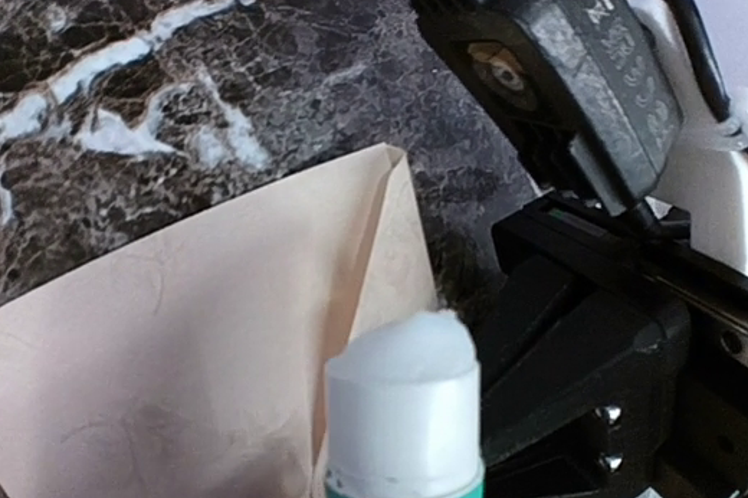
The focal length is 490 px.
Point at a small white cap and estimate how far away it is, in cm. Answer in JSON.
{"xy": [403, 385], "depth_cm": 5.6}
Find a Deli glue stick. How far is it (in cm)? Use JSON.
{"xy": [403, 475], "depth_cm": 5.7}
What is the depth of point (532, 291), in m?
0.119
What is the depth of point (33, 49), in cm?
7.1
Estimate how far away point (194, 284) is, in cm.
9.4
